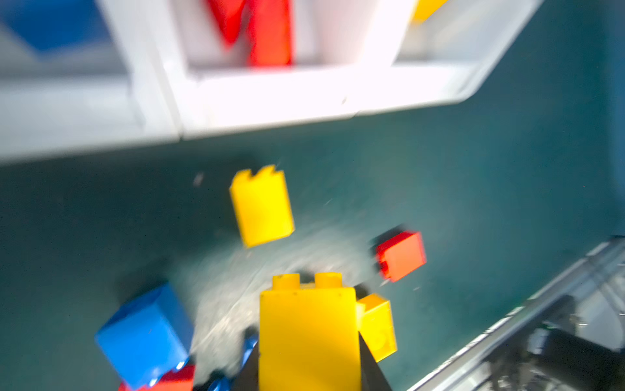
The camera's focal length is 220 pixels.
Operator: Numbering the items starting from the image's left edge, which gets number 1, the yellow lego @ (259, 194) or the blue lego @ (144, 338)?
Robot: the blue lego
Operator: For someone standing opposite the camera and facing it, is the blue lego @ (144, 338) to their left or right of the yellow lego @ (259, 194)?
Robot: right
